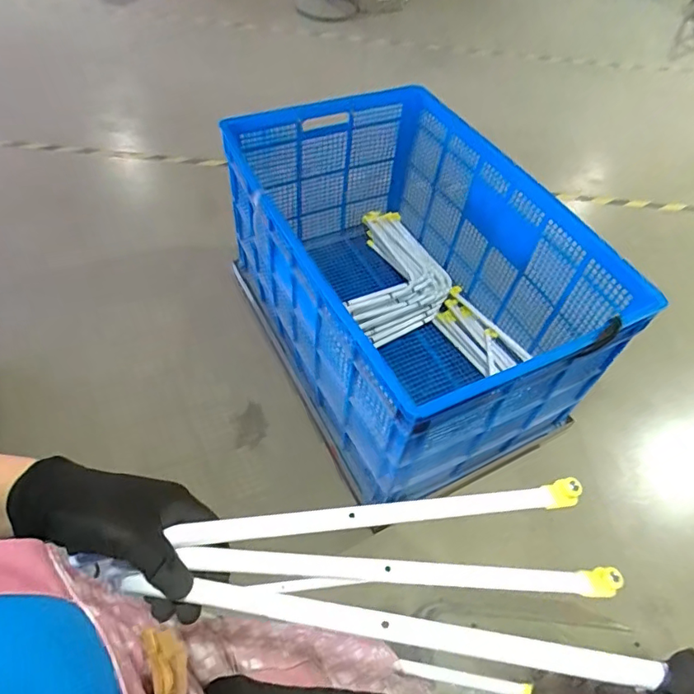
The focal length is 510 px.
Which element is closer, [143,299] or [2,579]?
[2,579]

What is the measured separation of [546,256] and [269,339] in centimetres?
96.3

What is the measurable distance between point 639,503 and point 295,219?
145.2cm

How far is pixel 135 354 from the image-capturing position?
79.53 inches

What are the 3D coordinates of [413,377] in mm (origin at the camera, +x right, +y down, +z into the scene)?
(214, 100, 1642)

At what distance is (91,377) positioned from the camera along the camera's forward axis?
1.982 metres

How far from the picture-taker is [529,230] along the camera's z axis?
143.0 centimetres

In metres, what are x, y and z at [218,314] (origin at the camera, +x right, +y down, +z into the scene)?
(-0.502, -0.128, 1.989)

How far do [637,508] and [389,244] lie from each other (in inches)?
46.31

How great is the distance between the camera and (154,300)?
2043mm

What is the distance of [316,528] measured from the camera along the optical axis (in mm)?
401

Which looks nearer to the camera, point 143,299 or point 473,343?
point 473,343

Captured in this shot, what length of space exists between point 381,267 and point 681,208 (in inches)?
61.95

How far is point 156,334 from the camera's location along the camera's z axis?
6.689 ft

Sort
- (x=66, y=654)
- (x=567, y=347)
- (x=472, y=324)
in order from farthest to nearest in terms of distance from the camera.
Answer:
(x=472, y=324) > (x=567, y=347) > (x=66, y=654)

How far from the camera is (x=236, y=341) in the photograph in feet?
6.414

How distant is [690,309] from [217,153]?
2302 millimetres

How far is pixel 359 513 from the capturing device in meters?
0.411

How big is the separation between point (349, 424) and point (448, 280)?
0.714m

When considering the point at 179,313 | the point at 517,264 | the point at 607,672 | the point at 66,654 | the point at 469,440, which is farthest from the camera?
the point at 179,313

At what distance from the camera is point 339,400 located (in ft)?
4.302

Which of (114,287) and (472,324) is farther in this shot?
(114,287)

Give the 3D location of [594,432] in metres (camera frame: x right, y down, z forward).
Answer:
(0.851, 0.293, 1.744)
